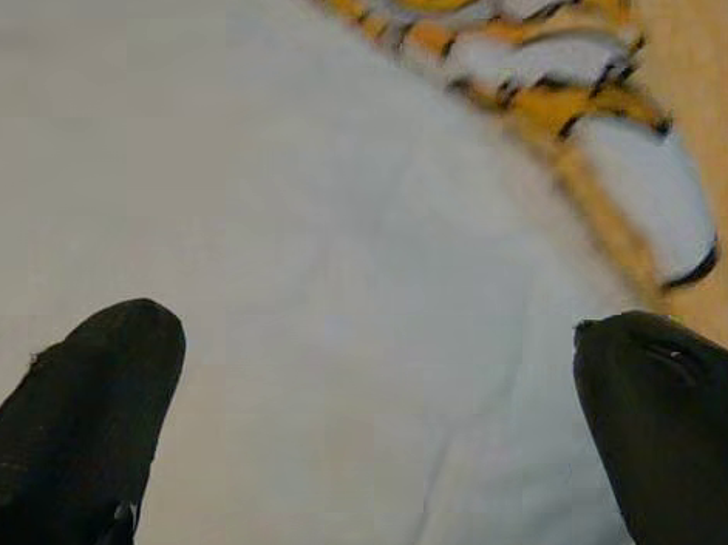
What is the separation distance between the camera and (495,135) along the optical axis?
0.45 m

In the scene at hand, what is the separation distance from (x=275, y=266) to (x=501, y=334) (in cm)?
13.2

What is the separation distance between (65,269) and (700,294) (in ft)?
1.17

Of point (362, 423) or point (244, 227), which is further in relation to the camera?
point (244, 227)

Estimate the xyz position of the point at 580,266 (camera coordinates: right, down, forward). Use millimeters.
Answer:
(125, -3, 373)

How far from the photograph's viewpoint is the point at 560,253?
378mm

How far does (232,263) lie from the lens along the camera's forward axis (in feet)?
1.21

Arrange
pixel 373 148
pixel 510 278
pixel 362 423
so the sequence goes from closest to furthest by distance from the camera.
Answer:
1. pixel 362 423
2. pixel 510 278
3. pixel 373 148

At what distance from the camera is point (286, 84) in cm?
50.0

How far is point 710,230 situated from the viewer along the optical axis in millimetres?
364

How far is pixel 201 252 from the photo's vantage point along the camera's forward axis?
0.38m

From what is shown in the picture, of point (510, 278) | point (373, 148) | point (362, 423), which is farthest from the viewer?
point (373, 148)

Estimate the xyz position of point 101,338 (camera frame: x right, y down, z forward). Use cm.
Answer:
(-3.5, 0.9, 8.3)

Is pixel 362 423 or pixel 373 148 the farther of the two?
pixel 373 148

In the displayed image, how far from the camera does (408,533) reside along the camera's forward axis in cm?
29.7

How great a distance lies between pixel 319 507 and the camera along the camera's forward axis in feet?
0.95

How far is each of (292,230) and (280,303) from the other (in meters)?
0.06

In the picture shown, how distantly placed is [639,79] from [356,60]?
0.21 m

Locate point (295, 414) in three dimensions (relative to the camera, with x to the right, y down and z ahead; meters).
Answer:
(-0.034, 0.070, 0.308)

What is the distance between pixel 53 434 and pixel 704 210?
384mm

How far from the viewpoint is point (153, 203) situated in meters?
0.40

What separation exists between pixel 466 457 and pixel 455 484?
0.046 ft

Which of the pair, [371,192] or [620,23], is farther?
[620,23]
